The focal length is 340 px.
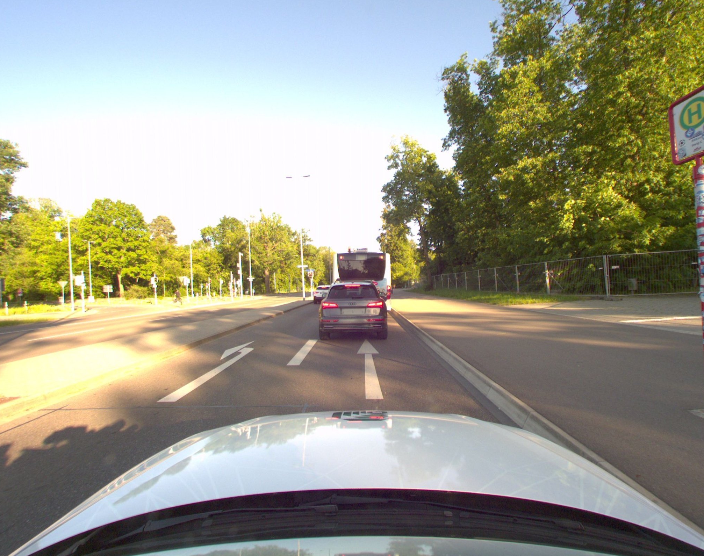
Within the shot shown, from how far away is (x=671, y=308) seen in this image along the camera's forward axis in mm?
10758

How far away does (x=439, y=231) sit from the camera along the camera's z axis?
4428 cm

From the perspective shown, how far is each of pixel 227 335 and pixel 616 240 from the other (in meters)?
16.8

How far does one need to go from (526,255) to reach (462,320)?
1609 centimetres

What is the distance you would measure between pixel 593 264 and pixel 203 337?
58.3ft

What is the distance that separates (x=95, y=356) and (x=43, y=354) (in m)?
2.47

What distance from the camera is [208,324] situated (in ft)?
42.0

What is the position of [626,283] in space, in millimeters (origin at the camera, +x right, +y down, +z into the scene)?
(13310, 295, 16276)

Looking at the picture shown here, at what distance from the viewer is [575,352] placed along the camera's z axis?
585 cm

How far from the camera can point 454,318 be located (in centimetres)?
1199

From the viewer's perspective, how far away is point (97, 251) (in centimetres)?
6715

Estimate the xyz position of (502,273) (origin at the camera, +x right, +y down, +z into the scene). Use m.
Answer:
(12.42, -0.32, 27.78)

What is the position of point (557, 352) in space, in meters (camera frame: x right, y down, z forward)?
(3.62, 1.29, 5.92)

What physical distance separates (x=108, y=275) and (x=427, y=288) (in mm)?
69780

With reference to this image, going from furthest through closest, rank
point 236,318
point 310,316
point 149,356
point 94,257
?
point 94,257
point 310,316
point 236,318
point 149,356

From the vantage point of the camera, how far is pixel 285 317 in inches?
631

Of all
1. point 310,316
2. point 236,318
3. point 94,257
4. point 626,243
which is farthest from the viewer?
point 94,257

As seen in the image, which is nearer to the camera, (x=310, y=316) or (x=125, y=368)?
(x=125, y=368)

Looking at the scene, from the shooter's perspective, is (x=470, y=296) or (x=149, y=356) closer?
(x=149, y=356)

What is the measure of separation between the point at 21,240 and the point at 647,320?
4477cm

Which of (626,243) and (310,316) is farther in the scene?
(626,243)

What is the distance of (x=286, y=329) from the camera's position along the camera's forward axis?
38.6 ft

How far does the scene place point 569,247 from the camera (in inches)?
718
